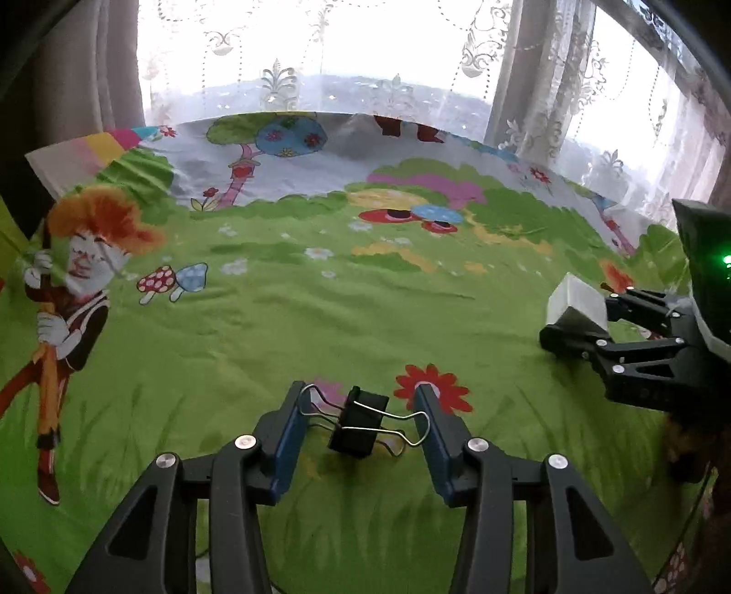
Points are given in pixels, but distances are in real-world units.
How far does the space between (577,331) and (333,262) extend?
177 mm

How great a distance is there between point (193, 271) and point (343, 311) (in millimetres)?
119

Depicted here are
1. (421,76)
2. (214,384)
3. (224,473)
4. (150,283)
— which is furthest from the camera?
(421,76)

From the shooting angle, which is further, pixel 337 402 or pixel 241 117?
pixel 241 117

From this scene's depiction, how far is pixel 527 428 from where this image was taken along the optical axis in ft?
0.41

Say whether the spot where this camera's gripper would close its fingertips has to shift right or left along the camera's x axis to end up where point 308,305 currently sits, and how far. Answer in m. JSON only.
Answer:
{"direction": "left", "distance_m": 0.031}

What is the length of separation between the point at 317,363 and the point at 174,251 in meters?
0.16

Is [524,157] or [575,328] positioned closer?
[575,328]

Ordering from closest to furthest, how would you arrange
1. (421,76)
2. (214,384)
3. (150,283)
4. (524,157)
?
(214,384) → (150,283) → (421,76) → (524,157)

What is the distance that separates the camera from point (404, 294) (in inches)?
7.32

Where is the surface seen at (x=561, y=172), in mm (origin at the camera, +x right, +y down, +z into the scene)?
(384, -273, 384)

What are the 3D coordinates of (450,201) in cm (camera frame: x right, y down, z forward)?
(10.6, -13.3, 29.9)

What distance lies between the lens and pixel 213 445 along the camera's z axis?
107mm

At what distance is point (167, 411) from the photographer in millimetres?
114

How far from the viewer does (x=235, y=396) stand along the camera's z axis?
12.6 centimetres

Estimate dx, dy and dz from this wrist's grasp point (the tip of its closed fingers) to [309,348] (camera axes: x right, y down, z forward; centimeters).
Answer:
(-2.7, -1.7, 1.9)

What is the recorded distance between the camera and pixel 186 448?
0.10m

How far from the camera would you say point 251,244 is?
0.21m

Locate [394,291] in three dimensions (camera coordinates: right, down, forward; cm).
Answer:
(2.3, -1.6, 18.7)

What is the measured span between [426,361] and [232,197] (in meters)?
0.26

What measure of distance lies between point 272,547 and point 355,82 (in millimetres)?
500

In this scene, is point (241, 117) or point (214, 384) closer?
point (214, 384)

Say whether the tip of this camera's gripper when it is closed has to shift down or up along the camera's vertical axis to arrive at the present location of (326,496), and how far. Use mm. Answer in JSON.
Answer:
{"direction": "down", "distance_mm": 41}

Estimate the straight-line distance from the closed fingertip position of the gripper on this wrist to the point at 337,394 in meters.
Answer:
0.01

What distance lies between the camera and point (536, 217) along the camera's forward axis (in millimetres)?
300

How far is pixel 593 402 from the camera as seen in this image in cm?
13.7

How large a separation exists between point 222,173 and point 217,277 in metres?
0.19
